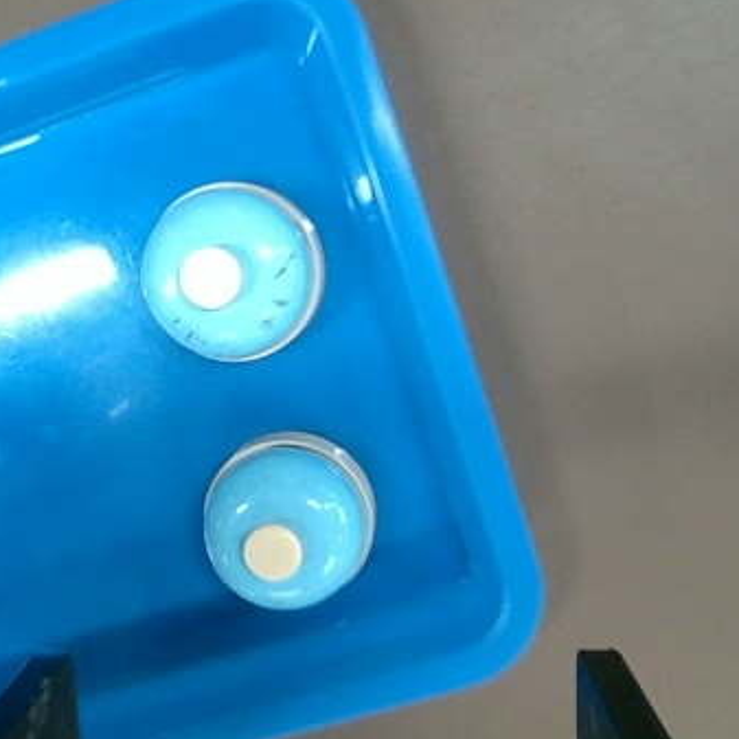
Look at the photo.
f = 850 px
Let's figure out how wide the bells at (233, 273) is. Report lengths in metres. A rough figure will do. 0.06
